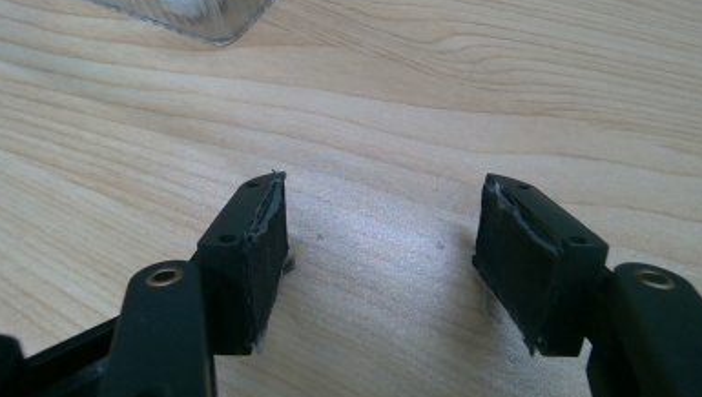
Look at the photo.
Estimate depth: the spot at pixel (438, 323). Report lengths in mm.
roughly 99 mm
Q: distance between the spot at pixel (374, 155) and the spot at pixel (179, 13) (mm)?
roughly 89 mm
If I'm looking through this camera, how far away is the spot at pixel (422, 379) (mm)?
roughly 93 mm
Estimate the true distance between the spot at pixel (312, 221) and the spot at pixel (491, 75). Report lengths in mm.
roughly 83 mm
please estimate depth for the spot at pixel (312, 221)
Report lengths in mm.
roughly 112 mm
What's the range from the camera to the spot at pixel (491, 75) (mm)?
roughly 140 mm
